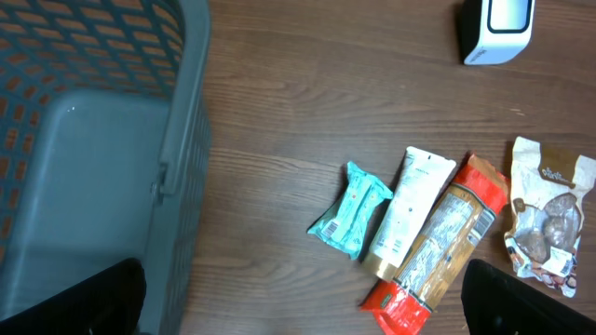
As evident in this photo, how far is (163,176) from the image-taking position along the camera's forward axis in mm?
191

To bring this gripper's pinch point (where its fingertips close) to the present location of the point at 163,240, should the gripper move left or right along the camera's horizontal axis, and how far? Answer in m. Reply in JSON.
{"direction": "left", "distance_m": 0.091}

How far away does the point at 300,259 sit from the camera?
458 mm

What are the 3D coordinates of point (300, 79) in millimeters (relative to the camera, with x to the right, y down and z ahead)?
(1, -146, 496)

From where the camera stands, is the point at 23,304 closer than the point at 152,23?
No

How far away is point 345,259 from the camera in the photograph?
0.465 meters

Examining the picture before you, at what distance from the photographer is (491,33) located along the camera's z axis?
0.468 meters

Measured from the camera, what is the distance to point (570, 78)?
0.546 metres

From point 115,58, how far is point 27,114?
169 millimetres

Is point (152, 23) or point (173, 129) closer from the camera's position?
point (173, 129)

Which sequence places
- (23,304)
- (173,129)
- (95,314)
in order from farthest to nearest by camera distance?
(23,304) → (173,129) → (95,314)

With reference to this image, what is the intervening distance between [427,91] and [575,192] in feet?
0.957

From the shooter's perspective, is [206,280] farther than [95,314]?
Yes

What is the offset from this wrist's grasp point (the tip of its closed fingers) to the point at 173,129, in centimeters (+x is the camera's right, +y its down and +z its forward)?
(-7.8, -5.8, 9.5)

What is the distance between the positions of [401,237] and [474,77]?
31.8cm

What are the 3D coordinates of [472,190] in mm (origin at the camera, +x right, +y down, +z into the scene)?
(269, 34, 467)

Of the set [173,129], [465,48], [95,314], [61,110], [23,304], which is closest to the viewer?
[95,314]

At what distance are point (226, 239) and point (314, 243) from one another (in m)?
0.132

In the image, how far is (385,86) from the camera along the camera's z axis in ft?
1.670

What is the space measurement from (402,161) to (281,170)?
0.198m

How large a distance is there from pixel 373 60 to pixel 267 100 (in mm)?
195

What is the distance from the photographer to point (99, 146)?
0.438 meters

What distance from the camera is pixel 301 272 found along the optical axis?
0.456 meters

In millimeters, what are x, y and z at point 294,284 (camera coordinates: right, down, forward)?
(-7, 174, 453)

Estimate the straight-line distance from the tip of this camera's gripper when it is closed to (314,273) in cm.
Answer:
38.4

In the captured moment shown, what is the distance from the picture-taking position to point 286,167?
47.5 cm

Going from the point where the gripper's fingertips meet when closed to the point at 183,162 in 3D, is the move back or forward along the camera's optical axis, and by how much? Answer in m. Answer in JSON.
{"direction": "forward", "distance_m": 0.099}
